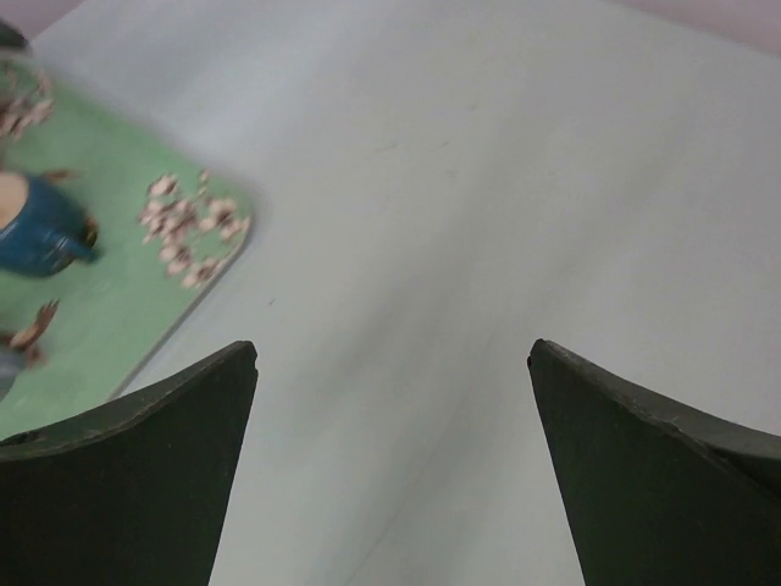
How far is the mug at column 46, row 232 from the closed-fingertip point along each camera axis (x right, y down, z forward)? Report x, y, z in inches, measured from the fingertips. (-11.4, -2.7, 9.5)
